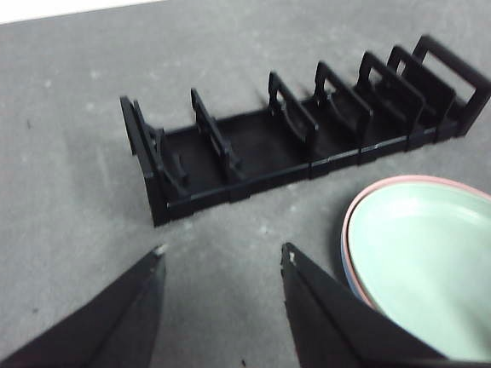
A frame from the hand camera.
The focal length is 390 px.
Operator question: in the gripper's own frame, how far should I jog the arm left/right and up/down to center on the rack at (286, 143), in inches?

right 2.9 inches, then down 2.7 inches

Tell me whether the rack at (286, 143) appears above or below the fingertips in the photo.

above

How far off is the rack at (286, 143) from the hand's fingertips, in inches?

13.8 inches

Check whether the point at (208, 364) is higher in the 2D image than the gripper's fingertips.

no

